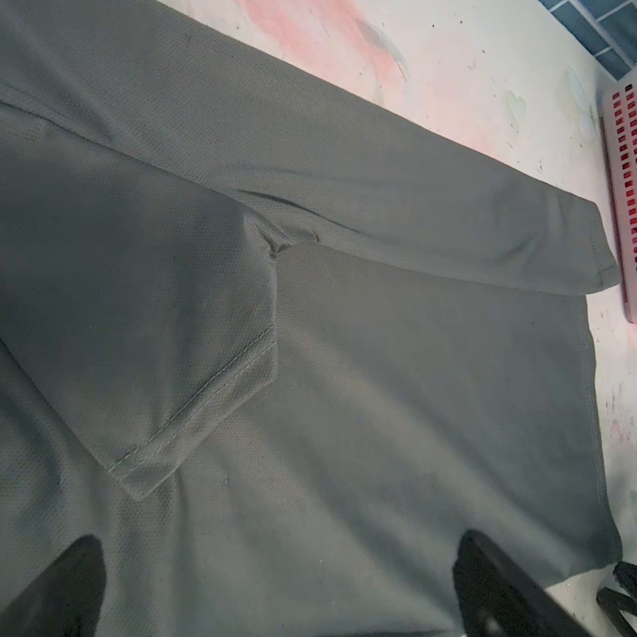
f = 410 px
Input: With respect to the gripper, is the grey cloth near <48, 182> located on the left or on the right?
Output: I'd say left.
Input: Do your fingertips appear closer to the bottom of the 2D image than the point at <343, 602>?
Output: No.
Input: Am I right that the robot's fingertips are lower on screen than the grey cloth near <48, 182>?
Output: Yes.
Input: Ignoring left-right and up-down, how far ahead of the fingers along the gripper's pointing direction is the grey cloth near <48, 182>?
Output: About 11.5 centimeters along the axis.
